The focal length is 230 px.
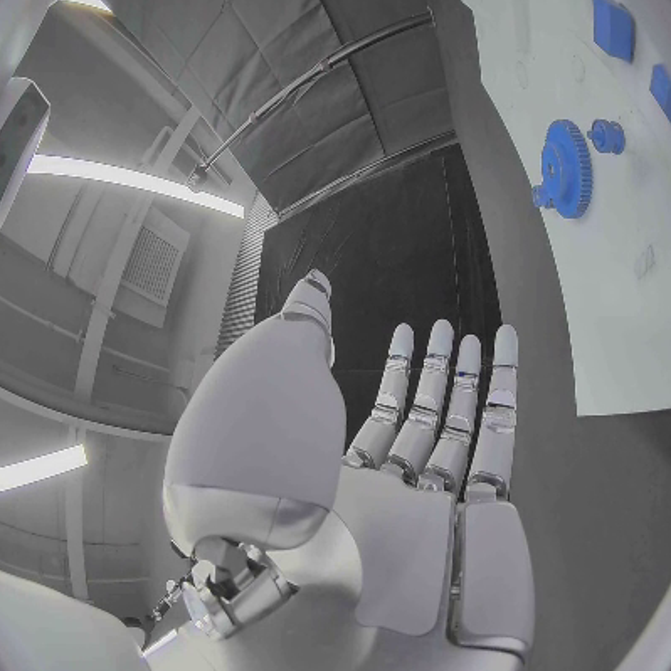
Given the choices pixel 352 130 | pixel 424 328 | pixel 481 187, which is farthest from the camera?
pixel 352 130

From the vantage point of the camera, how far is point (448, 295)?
722mm

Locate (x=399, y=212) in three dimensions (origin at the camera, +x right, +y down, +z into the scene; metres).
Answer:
(0.262, -0.402, 0.872)

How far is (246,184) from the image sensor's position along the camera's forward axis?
2.007m

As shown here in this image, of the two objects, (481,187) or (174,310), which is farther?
(174,310)

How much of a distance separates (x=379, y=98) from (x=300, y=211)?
640 mm

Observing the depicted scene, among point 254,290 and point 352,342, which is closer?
point 352,342

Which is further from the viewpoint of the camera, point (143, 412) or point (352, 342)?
point (143, 412)

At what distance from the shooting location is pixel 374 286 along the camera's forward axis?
876 mm

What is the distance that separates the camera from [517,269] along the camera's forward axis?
0.918 feet

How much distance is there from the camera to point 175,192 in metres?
1.209

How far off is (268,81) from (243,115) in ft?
0.682

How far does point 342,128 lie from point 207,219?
1.671 metres

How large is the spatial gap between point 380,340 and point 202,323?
1.478 meters

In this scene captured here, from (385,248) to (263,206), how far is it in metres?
1.195

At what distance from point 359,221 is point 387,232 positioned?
0.158 m

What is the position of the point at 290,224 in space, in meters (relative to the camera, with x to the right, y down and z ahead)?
(-0.257, -0.505, 1.235)

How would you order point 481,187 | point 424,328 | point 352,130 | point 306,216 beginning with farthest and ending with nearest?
point 306,216
point 352,130
point 424,328
point 481,187

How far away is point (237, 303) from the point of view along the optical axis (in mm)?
1409

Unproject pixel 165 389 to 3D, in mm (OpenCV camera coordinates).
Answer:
(-1392, 356, 1567)

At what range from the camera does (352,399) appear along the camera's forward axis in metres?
0.834

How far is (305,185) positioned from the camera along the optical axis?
4.086 ft

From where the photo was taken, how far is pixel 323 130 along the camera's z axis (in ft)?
3.224
